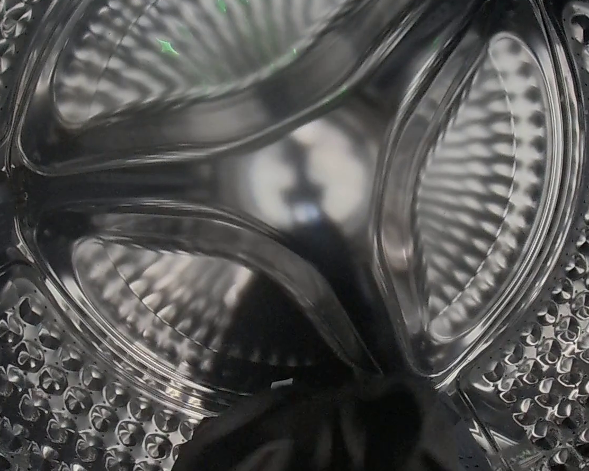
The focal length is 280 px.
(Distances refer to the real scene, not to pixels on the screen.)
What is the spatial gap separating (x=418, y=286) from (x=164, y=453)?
0.273 m

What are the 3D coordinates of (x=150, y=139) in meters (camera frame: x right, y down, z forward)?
(-0.092, -0.064, 0.170)

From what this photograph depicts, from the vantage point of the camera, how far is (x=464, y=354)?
243 millimetres

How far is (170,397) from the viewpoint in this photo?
0.241 metres

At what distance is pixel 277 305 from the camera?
0.715ft

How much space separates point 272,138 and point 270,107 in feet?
0.060

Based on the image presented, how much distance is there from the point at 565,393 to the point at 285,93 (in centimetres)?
30.8

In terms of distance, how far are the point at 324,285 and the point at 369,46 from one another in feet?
0.529

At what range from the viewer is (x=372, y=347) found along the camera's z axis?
226 millimetres

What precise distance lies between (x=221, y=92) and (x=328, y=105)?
2.48 inches

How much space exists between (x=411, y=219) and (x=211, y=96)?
15.0 cm

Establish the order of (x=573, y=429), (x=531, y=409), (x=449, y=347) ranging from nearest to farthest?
(x=573, y=429), (x=531, y=409), (x=449, y=347)

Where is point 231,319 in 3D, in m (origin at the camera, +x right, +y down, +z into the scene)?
(-0.056, 0.071, 0.232)

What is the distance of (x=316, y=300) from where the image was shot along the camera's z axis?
208mm

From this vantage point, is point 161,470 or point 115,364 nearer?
point 161,470

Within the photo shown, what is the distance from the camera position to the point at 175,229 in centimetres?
19.0

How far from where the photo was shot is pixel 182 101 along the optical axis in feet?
0.538

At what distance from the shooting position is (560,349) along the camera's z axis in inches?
6.19

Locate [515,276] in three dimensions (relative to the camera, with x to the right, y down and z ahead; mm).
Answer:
(223, 32, 224)

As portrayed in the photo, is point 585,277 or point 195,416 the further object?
point 195,416

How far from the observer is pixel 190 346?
0.249m

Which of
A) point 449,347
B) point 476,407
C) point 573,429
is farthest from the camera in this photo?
point 449,347
